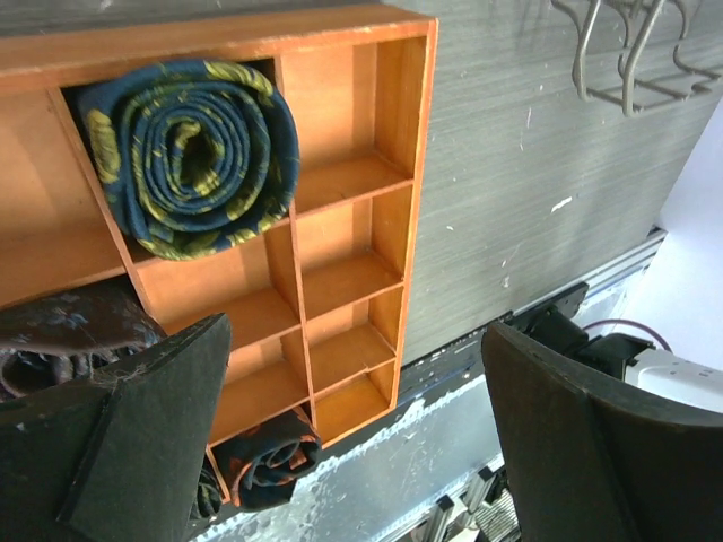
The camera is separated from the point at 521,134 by 382 mm.
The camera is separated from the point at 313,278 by 326 mm.
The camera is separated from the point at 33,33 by 177 mm.
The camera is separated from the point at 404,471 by 692 mm.
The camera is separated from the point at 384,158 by 291 mm.
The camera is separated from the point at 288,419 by 338 mm.
